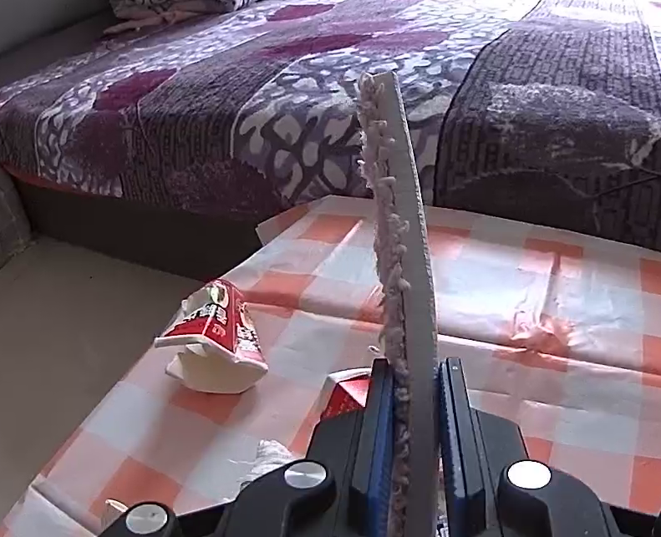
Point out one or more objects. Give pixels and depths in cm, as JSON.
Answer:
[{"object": "bed", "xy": [511, 99], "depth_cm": 53.4}]

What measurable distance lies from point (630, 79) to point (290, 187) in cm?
46.9

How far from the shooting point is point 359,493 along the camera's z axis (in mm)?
77

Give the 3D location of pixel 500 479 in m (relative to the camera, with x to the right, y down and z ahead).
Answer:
(0.025, 0.033, 0.071)

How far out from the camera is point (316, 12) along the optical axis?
1200 mm

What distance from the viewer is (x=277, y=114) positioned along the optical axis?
64.5 cm

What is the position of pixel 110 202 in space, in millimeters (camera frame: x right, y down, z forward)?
(-434, -123, 939)

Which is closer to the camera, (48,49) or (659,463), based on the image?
(659,463)

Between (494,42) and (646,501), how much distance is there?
0.660 metres

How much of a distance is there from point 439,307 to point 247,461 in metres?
0.192

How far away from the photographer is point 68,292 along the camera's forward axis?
1016 mm

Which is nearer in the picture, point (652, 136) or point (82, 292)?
point (652, 136)

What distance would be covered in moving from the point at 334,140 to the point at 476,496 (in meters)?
0.567

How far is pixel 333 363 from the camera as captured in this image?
0.391 metres

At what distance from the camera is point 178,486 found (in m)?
0.328

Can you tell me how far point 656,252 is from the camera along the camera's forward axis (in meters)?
0.437

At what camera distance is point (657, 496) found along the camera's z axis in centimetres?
25.0

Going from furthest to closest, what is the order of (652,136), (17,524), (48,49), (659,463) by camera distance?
(48,49), (652,136), (17,524), (659,463)
